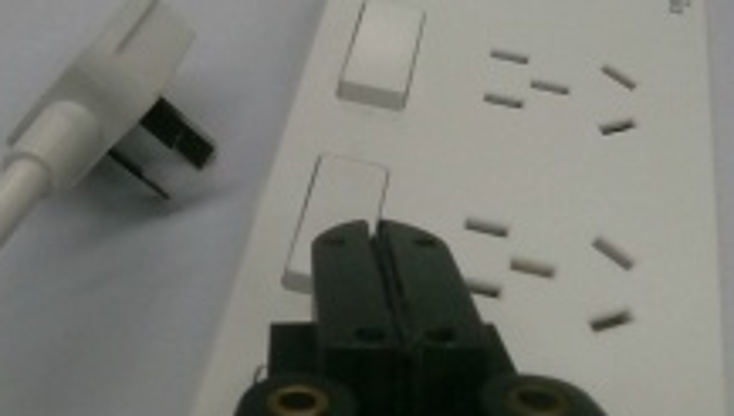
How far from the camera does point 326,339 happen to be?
0.078m

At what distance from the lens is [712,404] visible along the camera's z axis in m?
0.124

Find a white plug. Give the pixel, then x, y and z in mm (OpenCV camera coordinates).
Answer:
(120,96), at (-46, -21, 133)

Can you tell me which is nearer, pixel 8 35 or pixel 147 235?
pixel 147 235

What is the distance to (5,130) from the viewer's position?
0.168m

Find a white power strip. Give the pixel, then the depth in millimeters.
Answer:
[525,157], 148 millimeters

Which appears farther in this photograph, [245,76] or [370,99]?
[245,76]

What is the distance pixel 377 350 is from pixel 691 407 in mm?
72

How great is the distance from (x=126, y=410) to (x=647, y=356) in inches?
3.74

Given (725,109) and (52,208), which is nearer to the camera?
(52,208)

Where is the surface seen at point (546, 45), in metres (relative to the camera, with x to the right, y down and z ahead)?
(0.038, -0.035, 0.165)

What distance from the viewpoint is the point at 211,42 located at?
0.189 m

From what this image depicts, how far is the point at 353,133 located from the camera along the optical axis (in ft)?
0.480

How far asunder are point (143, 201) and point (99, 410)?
0.048 metres

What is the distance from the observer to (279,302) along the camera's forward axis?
0.410ft

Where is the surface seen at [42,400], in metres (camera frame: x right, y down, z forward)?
(-0.063, 0.037, 0.135)

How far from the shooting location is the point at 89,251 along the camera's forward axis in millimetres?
153

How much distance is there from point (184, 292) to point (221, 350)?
3.5 centimetres

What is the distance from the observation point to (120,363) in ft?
0.463
